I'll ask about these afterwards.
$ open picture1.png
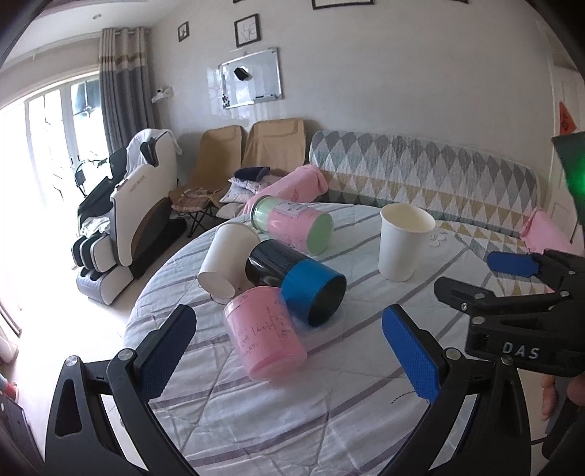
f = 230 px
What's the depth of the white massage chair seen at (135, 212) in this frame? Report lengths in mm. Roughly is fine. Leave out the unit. 1337
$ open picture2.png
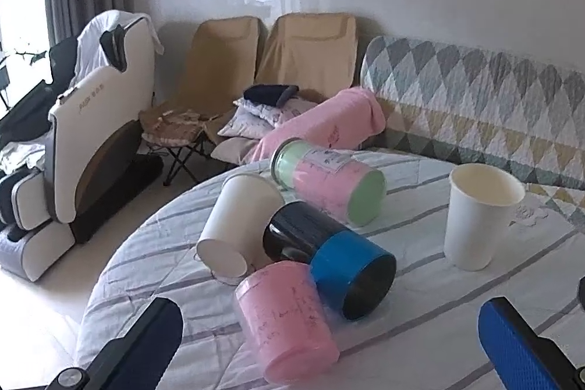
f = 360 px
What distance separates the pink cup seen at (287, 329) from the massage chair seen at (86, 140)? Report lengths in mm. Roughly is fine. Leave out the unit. 1602
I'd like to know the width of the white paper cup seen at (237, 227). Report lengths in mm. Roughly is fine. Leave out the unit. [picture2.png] 54
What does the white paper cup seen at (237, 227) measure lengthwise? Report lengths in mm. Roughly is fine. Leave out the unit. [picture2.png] 109
